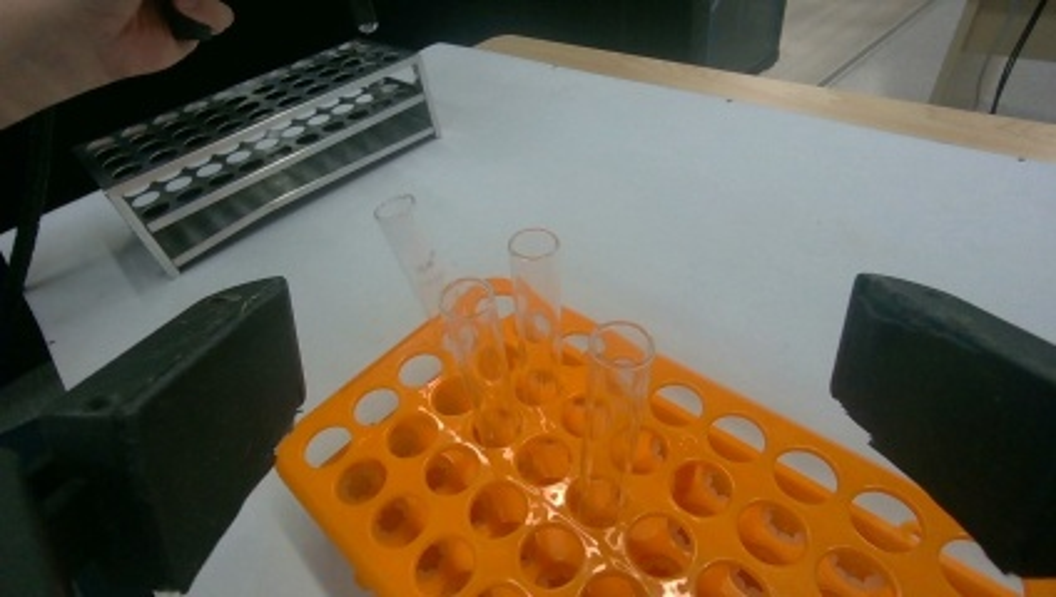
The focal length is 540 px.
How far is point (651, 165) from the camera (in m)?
0.401
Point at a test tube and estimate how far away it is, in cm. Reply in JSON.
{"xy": [534, 245], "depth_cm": 16.0}
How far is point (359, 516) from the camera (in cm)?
17.4
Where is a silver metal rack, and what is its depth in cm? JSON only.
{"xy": [195, 170], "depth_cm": 39.4}
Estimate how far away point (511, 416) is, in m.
0.182
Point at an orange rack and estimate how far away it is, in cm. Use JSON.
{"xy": [768, 516], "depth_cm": 15.9}
